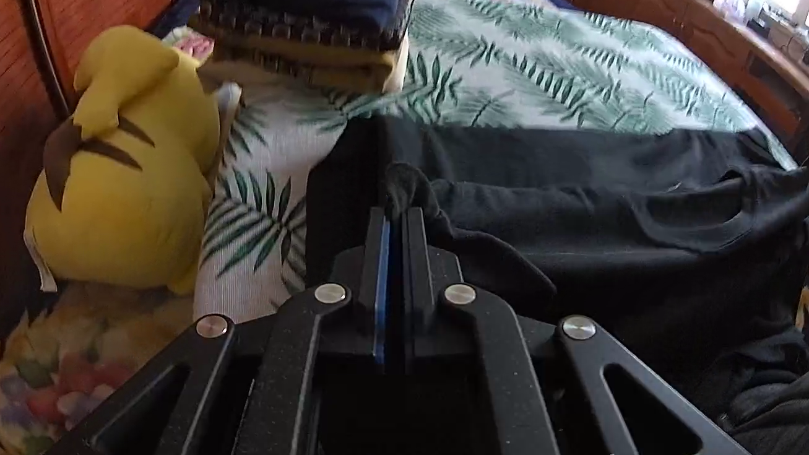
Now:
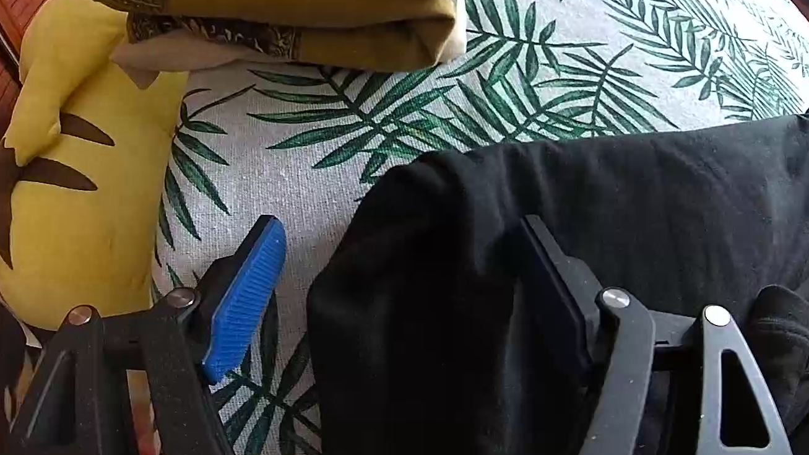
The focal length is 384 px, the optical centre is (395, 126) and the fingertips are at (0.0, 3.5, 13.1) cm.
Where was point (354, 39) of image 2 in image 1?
[341, 73]
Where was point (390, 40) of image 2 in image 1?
[359, 75]
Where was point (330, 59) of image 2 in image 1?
[328, 83]
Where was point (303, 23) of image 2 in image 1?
[315, 62]
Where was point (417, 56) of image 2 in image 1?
[373, 85]
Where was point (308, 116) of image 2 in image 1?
[315, 111]
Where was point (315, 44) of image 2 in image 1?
[321, 75]
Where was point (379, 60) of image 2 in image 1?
[353, 86]
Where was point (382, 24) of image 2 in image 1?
[355, 66]
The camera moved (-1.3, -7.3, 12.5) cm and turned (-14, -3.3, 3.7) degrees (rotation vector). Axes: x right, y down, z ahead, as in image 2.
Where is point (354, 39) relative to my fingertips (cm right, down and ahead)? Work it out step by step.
In image 1: (341, 73)
Lens distortion: small
Corrected for the turn = (341, 73) rotated by (14, 3.3, -3.7) degrees = (354, -24)
Disparity in y = -24 - 39 = -63 px
Pixels from centre = -24 - 126 = -150 px
Depth = (focal length * move down - pixels from centre * move ahead) / disparity = (384 * (-7.3) - (-150) * 12.5) / (-63) = (-2803.2 - (-1875)) / (-63) = -928.2 / (-63) = 14.7 cm
Right of the camera = (x - centre x) * depth / focal length = (354 - 395) * 14.7 / 384 = -1.6 cm
Down from the camera = (y - centre y) * depth / focal length = (39 - 126) * 14.7 / 384 = -3.3 cm
From the fingertips = (right, down, depth) - fingertips = (-1.6, -3.3, 14.7) - (0.0, 3.5, 13.1) = (-1.6, -6.8, 1.6) cm
Between the fingers? no
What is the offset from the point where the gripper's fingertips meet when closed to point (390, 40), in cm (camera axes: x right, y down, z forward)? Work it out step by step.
In image 1: (359, 75)
Lens distortion: small
Corrected for the turn = (359, 75) rotated by (14, 3.3, -3.7) degrees = (373, -23)
Disparity in y = -23 - 40 = -63 px
Pixels from centre = -23 - 126 = -149 px
Depth = (focal length * move down - pixels from centre * move ahead) / disparity = (384 * (-7.3) - (-149) * 12.5) / (-63) = (-2803.2 - (-1862.5)) / (-63) = -940.7 / (-63) = 14.9 cm
Right of the camera = (x - centre x) * depth / focal length = (390 - 395) * 14.9 / 384 = -0.2 cm
Down from the camera = (y - centre y) * depth / focal length = (40 - 126) * 14.9 / 384 = -3.3 cm
From the fingertips = (right, down, depth) - fingertips = (-0.2, -3.3, 14.9) - (0.0, 3.5, 13.1) = (-0.2, -6.8, 1.8) cm
Between the fingers? no
